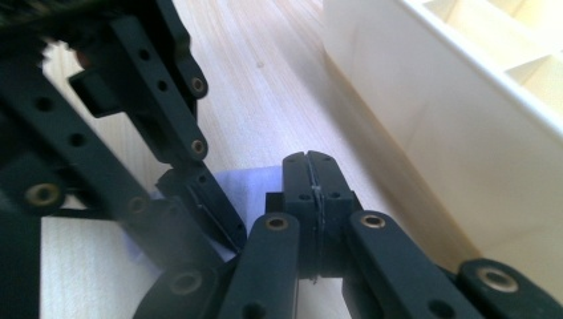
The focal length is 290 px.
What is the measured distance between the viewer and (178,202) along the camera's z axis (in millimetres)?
86

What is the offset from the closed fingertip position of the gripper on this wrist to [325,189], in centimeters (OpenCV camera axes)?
(0.3, 0.1, -3.9)

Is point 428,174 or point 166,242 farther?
point 428,174

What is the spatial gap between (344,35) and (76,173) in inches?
5.79

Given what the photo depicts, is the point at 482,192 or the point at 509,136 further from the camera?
the point at 482,192

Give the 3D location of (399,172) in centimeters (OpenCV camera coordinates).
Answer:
(6.3, 0.7, 15.4)

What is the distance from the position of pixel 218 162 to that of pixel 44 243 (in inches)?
3.86

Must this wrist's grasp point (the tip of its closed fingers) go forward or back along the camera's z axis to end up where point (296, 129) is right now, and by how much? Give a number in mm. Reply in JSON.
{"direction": "forward", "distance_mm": 62}

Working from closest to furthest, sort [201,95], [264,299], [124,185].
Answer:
[264,299]
[124,185]
[201,95]

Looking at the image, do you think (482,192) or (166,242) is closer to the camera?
(166,242)

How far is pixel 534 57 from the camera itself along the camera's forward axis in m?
0.127

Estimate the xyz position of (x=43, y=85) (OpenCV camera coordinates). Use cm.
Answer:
(-5.1, -1.6, 6.2)

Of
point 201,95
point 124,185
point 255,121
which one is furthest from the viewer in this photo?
point 255,121

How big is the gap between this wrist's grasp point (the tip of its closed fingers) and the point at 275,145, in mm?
61

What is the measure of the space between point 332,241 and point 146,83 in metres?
0.066

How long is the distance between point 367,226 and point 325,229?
1.1cm

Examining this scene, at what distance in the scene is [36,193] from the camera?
5.9 centimetres

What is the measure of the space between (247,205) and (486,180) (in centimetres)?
9.4

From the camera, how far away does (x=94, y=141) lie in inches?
2.70

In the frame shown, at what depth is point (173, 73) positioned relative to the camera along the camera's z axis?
0.301 ft

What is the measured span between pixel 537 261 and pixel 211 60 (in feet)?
0.688

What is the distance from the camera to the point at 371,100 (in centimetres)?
16.3

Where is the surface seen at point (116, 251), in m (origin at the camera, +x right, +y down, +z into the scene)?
(-0.083, 0.047, 0.144)

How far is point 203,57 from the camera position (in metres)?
0.215

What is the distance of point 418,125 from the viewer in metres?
0.131

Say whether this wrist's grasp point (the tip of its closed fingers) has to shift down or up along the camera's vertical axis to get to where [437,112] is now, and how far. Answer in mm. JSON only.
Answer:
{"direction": "up", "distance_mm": 25}

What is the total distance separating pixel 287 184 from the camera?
7.8 centimetres
